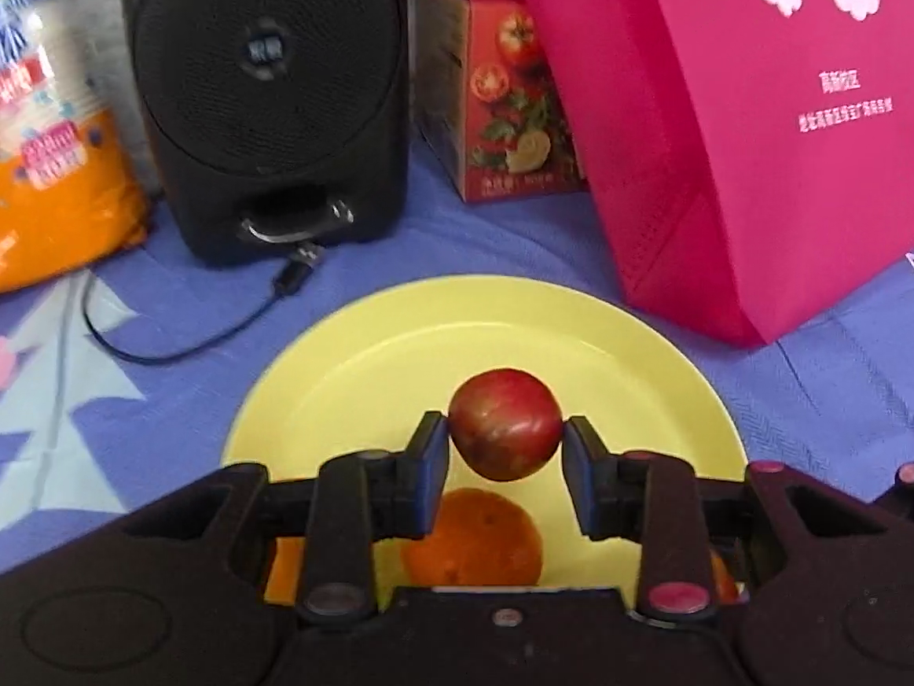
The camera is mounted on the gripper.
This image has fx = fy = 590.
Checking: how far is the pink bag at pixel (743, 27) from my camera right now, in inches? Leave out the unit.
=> 8.8
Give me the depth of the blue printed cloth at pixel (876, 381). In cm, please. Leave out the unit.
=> 25.0
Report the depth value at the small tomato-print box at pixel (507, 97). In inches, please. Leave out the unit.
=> 11.4
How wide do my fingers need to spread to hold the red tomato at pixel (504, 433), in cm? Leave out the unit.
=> 2.8
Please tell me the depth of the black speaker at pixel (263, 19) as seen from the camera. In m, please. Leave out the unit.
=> 0.208
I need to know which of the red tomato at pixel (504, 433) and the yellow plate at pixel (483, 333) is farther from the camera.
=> yellow plate
